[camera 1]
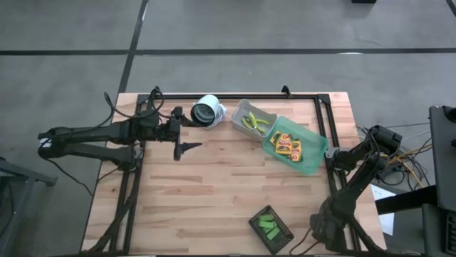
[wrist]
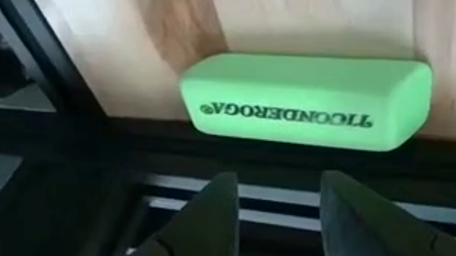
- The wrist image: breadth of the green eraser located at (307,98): 22 millimeters.
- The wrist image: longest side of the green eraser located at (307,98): 61 millimeters.
